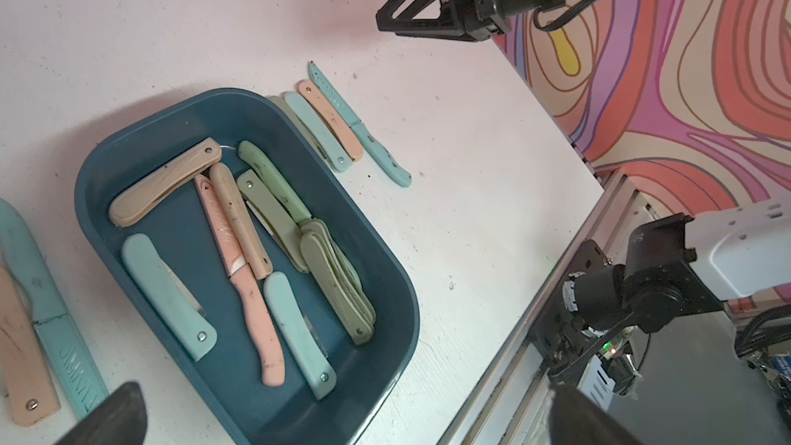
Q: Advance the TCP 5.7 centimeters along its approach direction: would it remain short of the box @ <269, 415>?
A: yes
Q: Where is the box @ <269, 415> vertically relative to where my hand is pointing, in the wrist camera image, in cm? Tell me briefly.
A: Nudge it 18.6 centimeters down.
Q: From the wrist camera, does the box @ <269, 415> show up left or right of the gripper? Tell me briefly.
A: I'm going with left.
